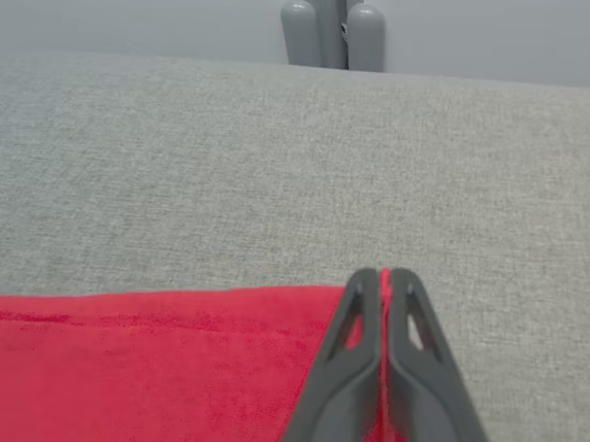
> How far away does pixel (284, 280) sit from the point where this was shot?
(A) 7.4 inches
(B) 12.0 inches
(A)
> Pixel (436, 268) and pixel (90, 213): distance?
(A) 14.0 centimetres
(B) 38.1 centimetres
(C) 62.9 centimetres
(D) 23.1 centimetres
(A)
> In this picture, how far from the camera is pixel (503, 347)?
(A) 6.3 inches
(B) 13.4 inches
(A)
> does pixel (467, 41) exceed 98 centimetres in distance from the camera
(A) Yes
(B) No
(B)
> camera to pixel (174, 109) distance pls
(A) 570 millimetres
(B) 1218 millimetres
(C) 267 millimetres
(C)
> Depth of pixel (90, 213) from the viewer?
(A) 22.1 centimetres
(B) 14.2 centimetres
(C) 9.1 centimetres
(A)
